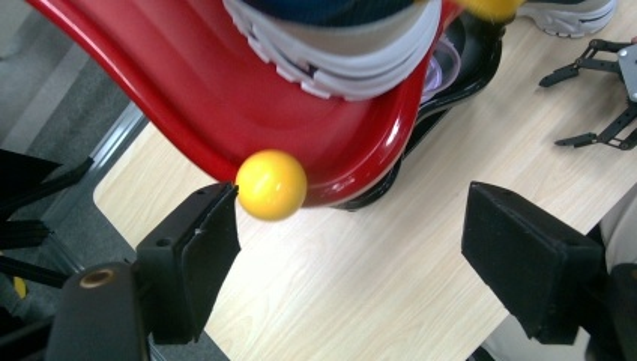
Query: What's the depth of the spot at <271, 184> in this frame? (in m)
Result: around 0.136 m
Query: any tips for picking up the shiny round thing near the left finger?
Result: Close the fingers slowly around its middle, since it's smooth and could roll away.
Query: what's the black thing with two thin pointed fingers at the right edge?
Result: It looks like another robot gripper, with its jaws open.
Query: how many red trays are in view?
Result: There is one red tray.
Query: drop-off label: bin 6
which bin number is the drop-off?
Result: The drop-off is bin 6.
